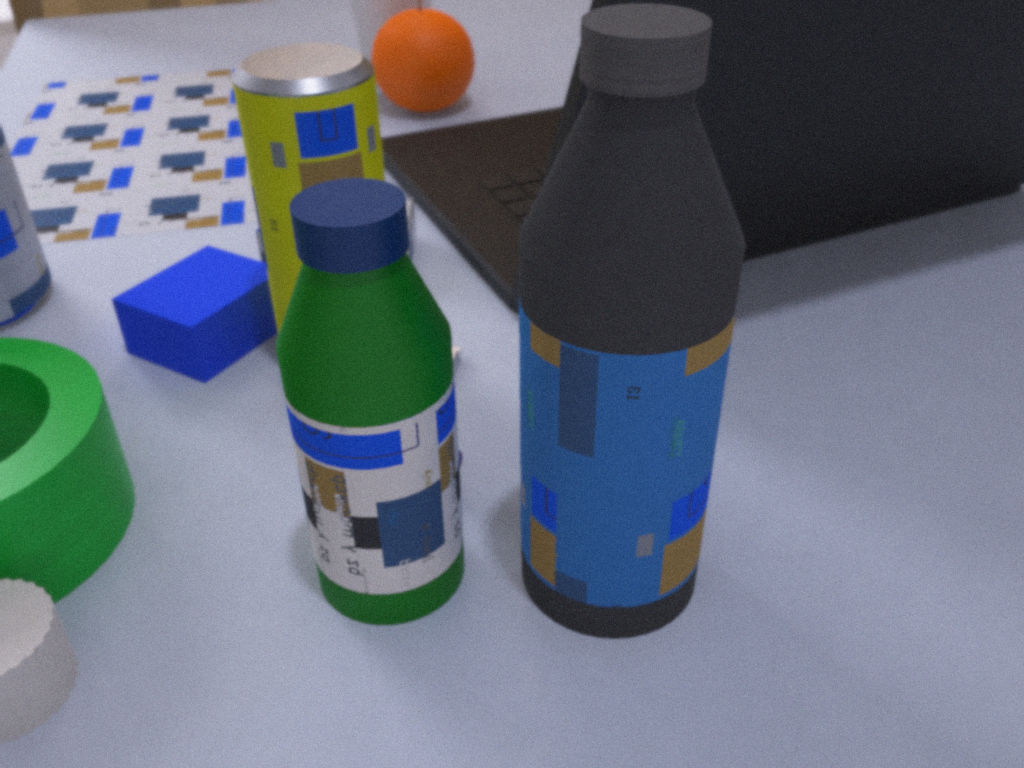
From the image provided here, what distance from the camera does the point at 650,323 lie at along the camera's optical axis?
9.12 inches

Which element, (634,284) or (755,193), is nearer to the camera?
(634,284)

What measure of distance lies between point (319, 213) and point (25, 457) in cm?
14.0

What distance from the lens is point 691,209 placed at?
226mm

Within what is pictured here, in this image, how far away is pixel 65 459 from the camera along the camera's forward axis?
30.2cm

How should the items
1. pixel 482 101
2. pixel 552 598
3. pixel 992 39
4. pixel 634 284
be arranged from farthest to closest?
pixel 482 101 > pixel 992 39 > pixel 552 598 > pixel 634 284

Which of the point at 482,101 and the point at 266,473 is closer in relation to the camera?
the point at 266,473

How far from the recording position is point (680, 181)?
0.732 ft

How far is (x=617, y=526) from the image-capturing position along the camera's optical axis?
0.891ft

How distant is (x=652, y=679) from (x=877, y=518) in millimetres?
113

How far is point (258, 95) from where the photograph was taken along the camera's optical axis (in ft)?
1.109

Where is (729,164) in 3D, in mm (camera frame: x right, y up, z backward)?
(96, 97, -418)

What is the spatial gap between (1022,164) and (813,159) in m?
0.178

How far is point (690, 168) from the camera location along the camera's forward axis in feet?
0.735

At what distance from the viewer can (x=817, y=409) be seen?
1.300ft

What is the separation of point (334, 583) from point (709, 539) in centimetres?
13.1

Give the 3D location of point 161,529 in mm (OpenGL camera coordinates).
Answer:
(-127, -53, -343)
